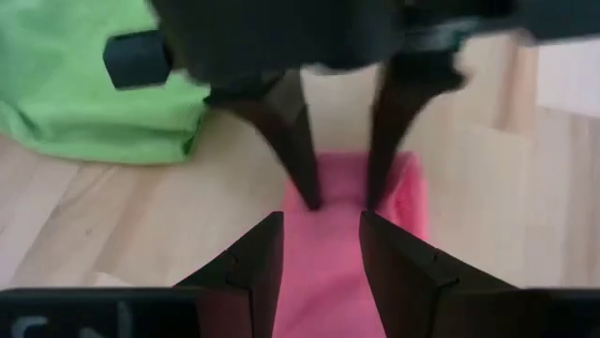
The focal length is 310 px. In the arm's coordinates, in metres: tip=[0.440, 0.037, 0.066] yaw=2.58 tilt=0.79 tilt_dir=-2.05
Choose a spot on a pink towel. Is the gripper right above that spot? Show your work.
Pink towel: pixel (352, 253)
Where the gripper would land: (327, 253)
Offset right in the image ≈ 0.014 m
Offset up in the image ≈ 0.000 m
Image right, in the arm's axes = (cos(yaw), sin(yaw)) = (cos(2.58), sin(2.58)) = (-0.846, 0.533)
Image up, in the arm's axes = (-sin(yaw), cos(yaw)) = (-0.533, -0.846)
Move = offset right · image right + offset up · image up = 0.014 · (-0.846, 0.533) + 0.000 · (-0.533, -0.846) = (-0.012, 0.007) m
Goal = tip + move = (0.440, 0.037) + (-0.012, 0.007) = (0.428, 0.044) m
Length of the move = √((-0.012)² + 0.007²) = 0.014 m
Lined up (within 0.02 m)? 0.014 < 0.02, so yes
